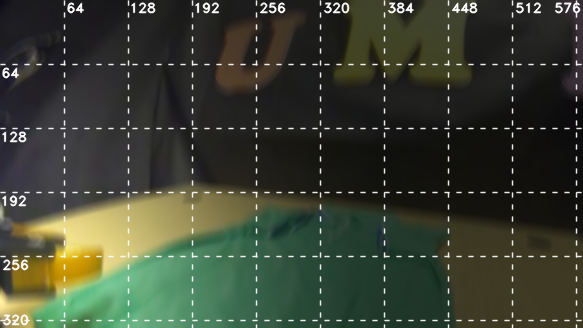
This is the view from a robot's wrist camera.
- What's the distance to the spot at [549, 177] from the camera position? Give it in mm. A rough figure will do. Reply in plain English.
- The depth is 558 mm.
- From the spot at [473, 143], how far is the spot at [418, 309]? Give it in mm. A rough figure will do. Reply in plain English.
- My estimate is 507 mm.
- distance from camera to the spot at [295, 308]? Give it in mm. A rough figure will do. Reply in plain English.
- I'd estimate 284 mm.
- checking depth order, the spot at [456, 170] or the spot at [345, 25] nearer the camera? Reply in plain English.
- Pretty sure it's the spot at [456, 170].
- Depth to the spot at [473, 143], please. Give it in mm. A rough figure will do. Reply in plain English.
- 638 mm from the camera.
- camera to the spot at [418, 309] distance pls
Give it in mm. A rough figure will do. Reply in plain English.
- Around 269 mm.
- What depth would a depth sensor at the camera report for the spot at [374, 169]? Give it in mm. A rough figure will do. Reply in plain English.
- That's 766 mm.
